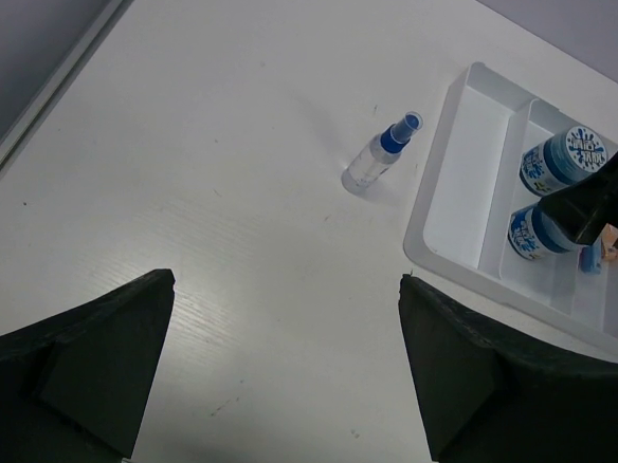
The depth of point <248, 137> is forty-four centimetres.
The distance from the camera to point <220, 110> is forty-four centimetres.
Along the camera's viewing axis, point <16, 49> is thirty-eight centimetres out.
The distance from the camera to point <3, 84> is thirty-eight centimetres.
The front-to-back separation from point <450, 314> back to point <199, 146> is thirty-two centimetres.
